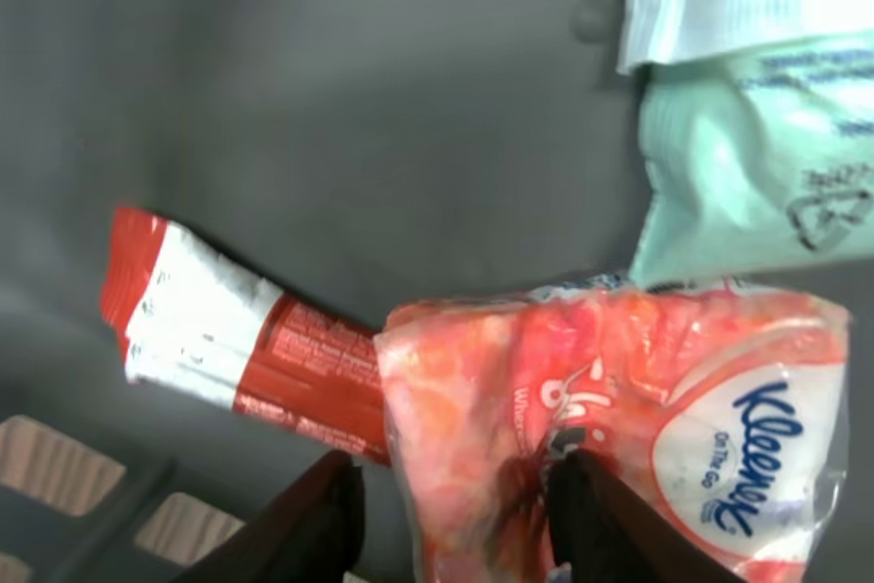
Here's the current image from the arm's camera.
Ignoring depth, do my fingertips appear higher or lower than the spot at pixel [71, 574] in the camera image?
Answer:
Higher.
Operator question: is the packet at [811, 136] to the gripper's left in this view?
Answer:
No.
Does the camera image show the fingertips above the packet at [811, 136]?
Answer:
No.
